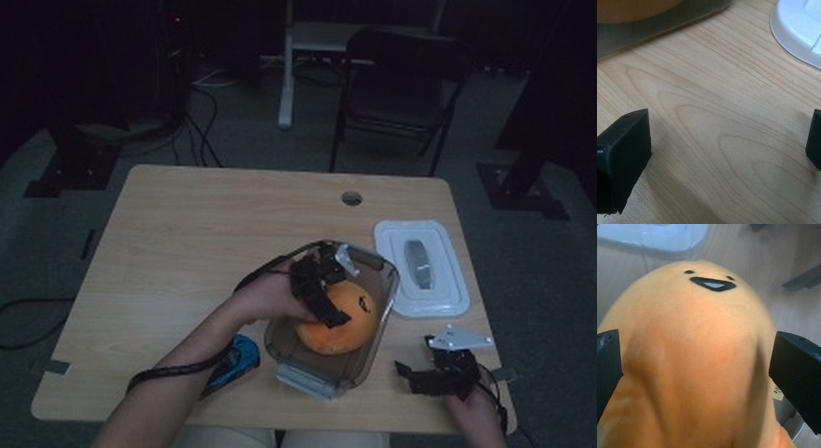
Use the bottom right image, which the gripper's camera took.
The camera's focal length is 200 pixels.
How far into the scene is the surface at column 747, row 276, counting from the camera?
~9.2 inches.
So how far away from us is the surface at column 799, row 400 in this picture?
~3.5 inches.
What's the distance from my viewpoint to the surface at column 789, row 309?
~9.1 inches.
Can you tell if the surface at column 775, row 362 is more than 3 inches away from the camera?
Yep.
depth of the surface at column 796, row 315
~9.1 inches.
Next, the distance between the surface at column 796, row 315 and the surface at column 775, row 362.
~5.7 inches.
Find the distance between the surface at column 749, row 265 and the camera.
~9.3 inches.
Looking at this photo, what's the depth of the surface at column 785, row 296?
~9.2 inches.
